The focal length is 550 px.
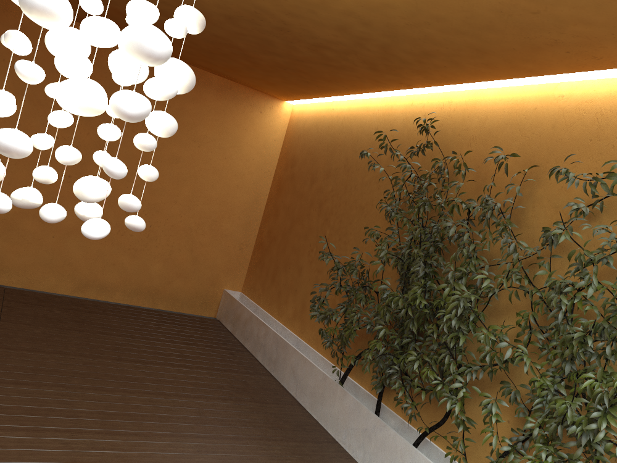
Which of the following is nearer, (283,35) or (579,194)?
(579,194)

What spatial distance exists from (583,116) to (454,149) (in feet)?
3.61

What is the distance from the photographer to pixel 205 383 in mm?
4846

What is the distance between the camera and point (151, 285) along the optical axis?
22.3ft

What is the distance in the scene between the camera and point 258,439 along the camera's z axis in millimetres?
4040

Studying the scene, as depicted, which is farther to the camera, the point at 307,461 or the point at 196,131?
the point at 196,131

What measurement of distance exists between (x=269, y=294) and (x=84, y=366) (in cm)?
256

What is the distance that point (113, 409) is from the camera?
12.7 ft

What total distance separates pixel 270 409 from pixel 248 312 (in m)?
1.89

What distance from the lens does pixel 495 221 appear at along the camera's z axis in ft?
11.4

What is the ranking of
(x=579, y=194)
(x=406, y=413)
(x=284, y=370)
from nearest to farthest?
(x=579, y=194), (x=406, y=413), (x=284, y=370)

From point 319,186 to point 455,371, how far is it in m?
3.04

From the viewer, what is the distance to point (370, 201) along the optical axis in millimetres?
5193

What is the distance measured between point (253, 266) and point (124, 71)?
5436 millimetres

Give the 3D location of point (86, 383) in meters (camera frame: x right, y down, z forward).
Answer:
(-1.69, 1.15, 4.17)

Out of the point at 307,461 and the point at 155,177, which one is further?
the point at 307,461

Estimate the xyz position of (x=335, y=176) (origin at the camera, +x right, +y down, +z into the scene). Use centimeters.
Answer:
(29, -59, 588)

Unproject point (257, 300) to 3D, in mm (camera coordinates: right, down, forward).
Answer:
(-638, 870, 6865)

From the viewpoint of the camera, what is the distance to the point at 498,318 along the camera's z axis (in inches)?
142

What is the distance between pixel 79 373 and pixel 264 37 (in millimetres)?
3075

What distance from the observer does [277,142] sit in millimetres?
7238

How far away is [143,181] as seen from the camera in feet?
21.5

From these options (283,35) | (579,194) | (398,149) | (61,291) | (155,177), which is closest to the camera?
(155,177)
